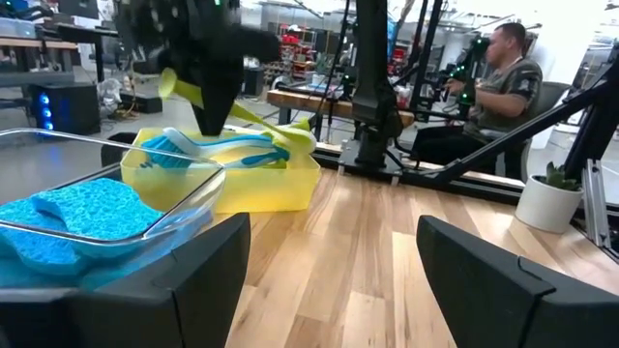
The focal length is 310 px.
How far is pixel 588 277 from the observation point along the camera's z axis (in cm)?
39.5

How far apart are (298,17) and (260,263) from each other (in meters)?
4.92

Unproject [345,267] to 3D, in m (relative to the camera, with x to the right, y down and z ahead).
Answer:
(0.039, 0.103, 0.354)

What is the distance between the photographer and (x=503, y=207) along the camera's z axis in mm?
583

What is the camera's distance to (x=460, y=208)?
0.55 metres

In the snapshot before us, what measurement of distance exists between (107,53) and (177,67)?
4807mm

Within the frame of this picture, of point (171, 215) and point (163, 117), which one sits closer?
point (171, 215)

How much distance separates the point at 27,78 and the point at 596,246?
13.266 feet

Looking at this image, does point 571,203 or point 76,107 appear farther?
point 76,107

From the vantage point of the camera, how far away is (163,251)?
0.836ft

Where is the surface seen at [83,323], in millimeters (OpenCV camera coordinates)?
(-27, 18, 37)

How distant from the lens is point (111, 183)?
30.8 cm

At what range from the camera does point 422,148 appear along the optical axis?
7.242 ft

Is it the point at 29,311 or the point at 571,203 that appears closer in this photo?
the point at 29,311

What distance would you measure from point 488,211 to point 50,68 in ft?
14.37

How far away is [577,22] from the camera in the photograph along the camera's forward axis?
150.02 inches

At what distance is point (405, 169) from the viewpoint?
637mm

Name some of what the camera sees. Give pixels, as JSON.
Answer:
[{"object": "person", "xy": [498, 78]}]
